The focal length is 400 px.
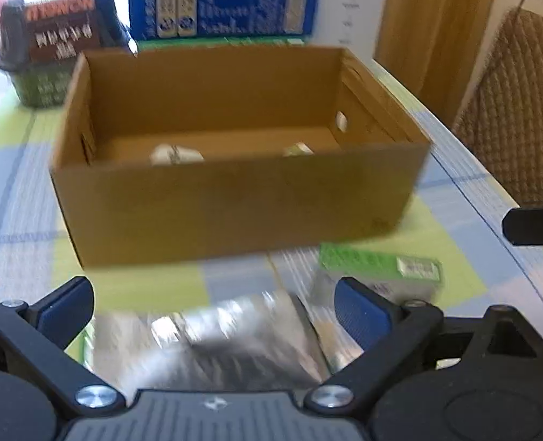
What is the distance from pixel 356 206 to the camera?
14.51 inches

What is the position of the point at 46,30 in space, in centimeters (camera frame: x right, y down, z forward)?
(-28.2, -24.0, 41.5)

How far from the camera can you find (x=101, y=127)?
1.473ft

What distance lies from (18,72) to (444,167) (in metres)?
0.596

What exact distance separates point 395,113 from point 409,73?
636 mm

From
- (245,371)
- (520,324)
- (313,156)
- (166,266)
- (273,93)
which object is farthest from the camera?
(273,93)

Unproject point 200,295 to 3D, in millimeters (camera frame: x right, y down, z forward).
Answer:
(-60, 65, 341)

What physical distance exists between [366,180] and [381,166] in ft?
0.060

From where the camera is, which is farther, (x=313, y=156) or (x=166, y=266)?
(x=166, y=266)

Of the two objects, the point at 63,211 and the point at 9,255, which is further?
the point at 9,255

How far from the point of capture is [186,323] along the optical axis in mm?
257

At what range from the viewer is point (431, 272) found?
32.5cm

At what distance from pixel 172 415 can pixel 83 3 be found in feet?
1.737

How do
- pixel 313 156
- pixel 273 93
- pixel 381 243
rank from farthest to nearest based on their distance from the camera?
pixel 273 93 → pixel 381 243 → pixel 313 156

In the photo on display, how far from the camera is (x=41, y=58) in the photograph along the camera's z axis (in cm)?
43.1

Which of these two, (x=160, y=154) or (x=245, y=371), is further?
(x=160, y=154)

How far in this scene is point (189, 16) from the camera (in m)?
0.478

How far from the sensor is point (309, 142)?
1.706ft

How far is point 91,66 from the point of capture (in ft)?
1.271

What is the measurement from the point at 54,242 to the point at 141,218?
4.77 inches

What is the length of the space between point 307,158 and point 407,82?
0.772 meters

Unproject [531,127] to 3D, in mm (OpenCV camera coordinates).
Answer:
(619, -198, 787)

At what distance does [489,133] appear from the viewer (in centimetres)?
90.4
